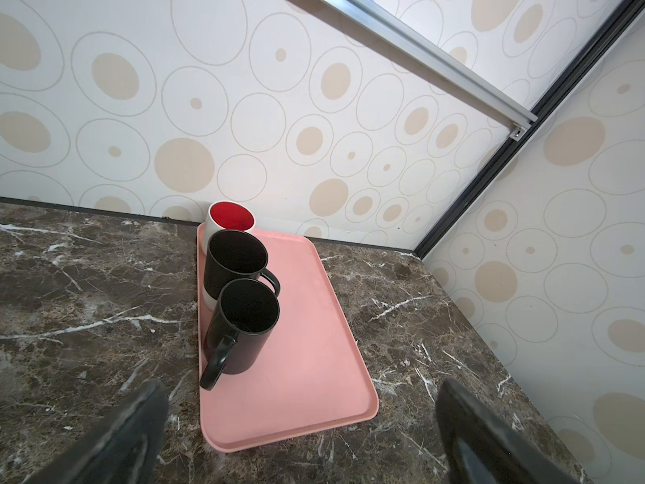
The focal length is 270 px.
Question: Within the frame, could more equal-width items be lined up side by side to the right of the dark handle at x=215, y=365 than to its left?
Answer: yes

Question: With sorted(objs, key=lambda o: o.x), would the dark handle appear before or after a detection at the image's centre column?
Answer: before

